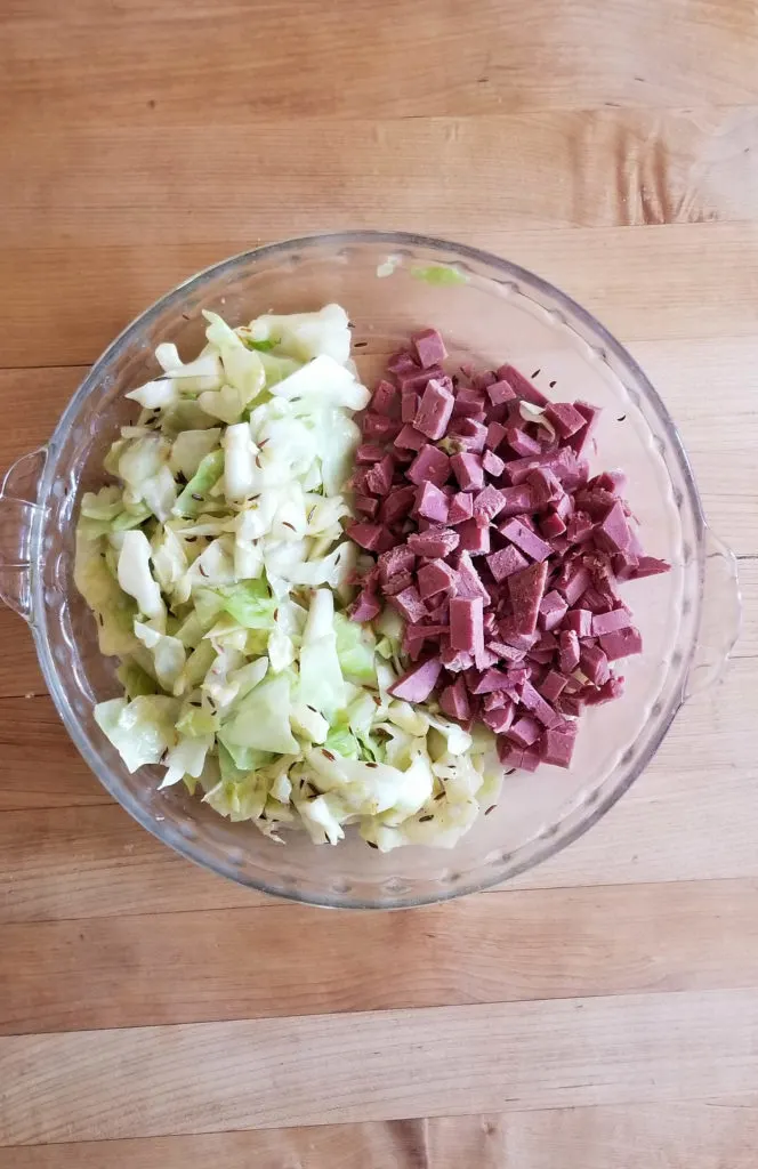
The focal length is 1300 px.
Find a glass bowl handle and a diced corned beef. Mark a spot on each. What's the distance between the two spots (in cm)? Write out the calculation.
Glass bowl handle: pixel (715, 618), depth ≈ 49.0 cm
Diced corned beef: pixel (527, 529), depth ≈ 46.2 cm
Gap in the image plane ≈ 8.0 cm
Depth gap = 49.0 - 46.2 = 2.8 cm
Distance = sqrt(gap in the image plane^2 + depth gap^2) = sqrt(8.0^2 + 2.8^2) = 8.5 cm
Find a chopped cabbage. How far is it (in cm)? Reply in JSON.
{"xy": [263, 599], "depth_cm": 45.2}
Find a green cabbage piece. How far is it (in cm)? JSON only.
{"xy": [265, 719], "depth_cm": 44.4}
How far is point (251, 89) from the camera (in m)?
0.494
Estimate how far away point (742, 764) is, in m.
0.508
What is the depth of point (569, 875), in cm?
50.5
